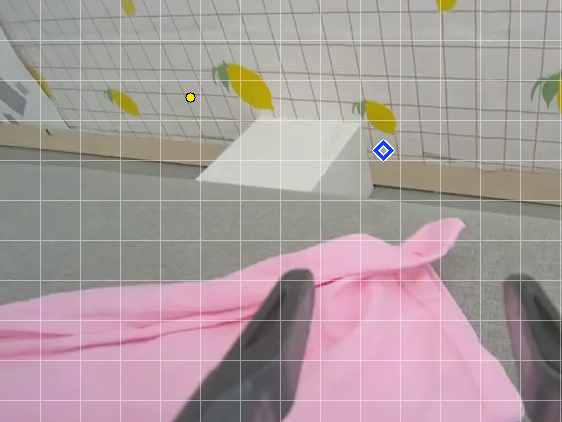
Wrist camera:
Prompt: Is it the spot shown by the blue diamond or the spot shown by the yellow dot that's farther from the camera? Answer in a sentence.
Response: Of the spot shown by the blue diamond and the spot shown by the yellow dot, the one farther from the camera is the spot shown by the yellow dot.

